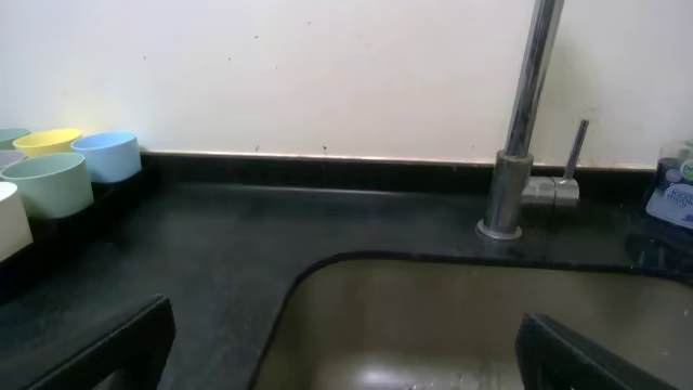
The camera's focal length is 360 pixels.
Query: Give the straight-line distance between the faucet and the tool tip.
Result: about 331 millimeters
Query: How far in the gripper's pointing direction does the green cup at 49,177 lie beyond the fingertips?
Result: about 264 millimeters
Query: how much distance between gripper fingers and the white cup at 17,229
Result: about 394 millimeters
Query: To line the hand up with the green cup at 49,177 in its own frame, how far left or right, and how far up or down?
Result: left by 319 millimeters and down by 81 millimeters
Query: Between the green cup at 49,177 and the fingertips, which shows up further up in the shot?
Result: the green cup at 49,177
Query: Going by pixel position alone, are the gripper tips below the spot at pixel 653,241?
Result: yes
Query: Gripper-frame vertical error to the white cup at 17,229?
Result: down by 109 millimeters
